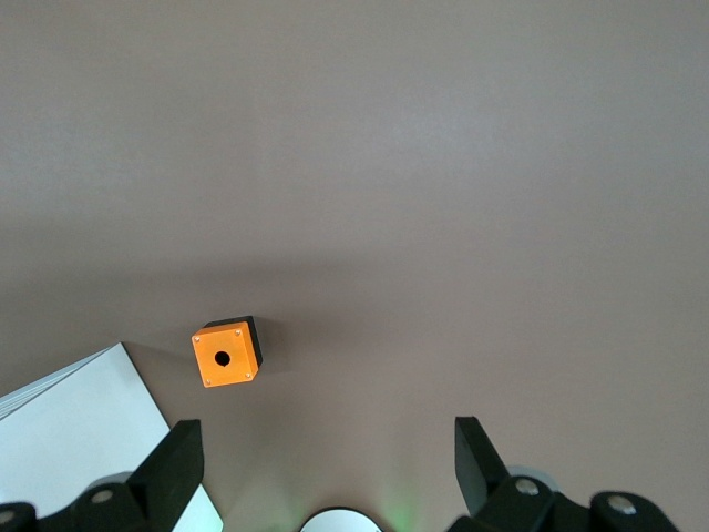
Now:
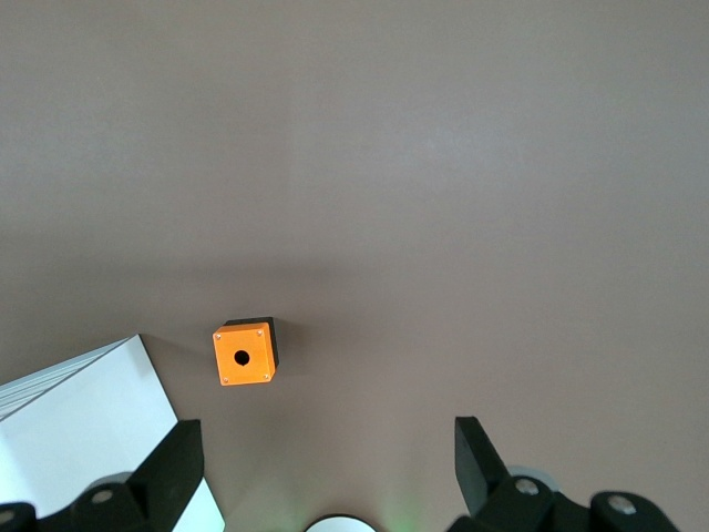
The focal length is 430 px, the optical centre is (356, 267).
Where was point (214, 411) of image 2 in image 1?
[201, 413]
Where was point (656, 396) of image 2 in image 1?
[645, 369]
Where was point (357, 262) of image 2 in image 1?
[332, 254]
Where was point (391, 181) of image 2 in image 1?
[360, 170]
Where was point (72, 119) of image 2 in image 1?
[35, 131]
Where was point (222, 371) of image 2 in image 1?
[204, 374]
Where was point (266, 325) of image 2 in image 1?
[244, 324]
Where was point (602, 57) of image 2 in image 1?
[565, 27]
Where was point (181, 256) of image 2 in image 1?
[156, 261]
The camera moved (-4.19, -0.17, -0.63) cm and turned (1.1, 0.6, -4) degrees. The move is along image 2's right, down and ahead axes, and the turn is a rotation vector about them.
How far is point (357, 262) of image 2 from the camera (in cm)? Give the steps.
Match in image 1: (332, 254)
Lens distortion: small
With the camera's turn undone = (332, 254) rotated by (-1.1, -0.6, 4) degrees = (328, 260)
Shift in x = 328 − 357 = -29 px
Pixels from centre = 328 − 356 = -28 px
Depth = (focal length × move right − pixels from centre × move ahead) / shift = (430 × (-4.19) − (-28) × (-0.63)) / (-29) = (-1801.7 − 17.64) / (-29) = -1819.34 / (-29) = 62.7 cm
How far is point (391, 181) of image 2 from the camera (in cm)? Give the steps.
Match in image 1: (360, 170)
Lens distortion: small
With the camera's turn undone = (360, 170) rotated by (-1.1, -0.6, 4) degrees = (362, 179)
Shift in x = 362 − 391 = -29 px
Pixels from centre = 362 − 356 = 6 px
Depth = (focal length × move right − pixels from centre × move ahead) / shift = (430 × (-4.19) − 6 × (-0.63)) / (-29) = (-1801.7 − (-3.78)) / (-29) = -1797.92 / (-29) = 62.0 cm
